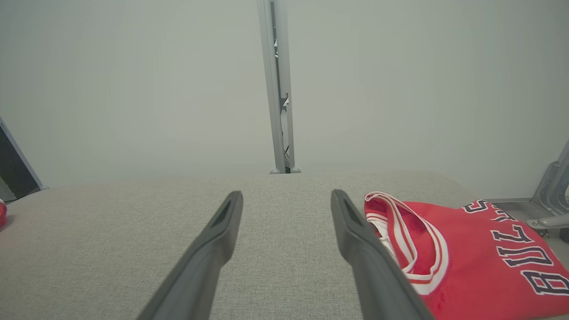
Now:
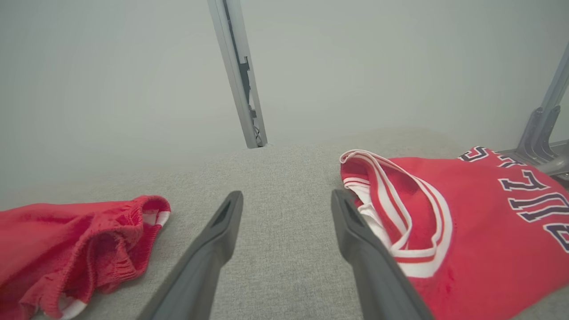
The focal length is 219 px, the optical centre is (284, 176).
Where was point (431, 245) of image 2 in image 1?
[429, 273]
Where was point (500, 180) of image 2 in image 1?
[492, 231]
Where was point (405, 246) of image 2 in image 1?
[410, 272]
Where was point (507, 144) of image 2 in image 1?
[523, 193]
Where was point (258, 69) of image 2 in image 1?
[295, 103]
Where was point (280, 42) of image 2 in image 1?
[317, 83]
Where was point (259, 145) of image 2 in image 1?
[286, 167]
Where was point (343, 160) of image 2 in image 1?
[367, 198]
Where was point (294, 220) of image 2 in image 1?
[324, 242]
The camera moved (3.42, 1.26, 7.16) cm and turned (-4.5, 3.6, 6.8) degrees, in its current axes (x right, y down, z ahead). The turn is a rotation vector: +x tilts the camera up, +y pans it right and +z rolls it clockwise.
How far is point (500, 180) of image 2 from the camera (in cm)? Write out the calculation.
In image 1: (492, 231)
Lens distortion: too large to triangulate
Depth ~ 19.6 cm
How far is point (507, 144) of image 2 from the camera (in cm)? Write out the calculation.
In image 1: (523, 193)
Lens distortion: too large to triangulate
Depth ~ 77.7 cm
